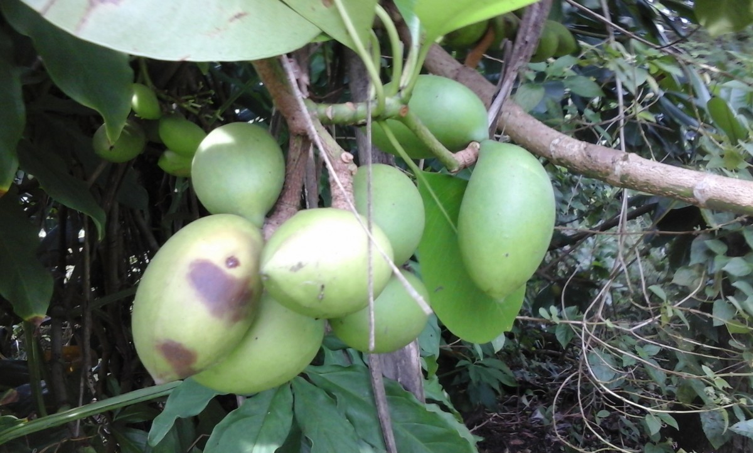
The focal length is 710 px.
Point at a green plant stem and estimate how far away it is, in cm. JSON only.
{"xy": [394, 49], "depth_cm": 26.0}
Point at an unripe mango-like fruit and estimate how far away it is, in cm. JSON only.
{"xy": [197, 297], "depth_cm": 22.9}
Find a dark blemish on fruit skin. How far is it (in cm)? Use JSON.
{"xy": [219, 290], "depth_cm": 23.1}
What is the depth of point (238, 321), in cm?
23.5
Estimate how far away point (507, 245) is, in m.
0.284
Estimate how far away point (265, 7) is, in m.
0.239
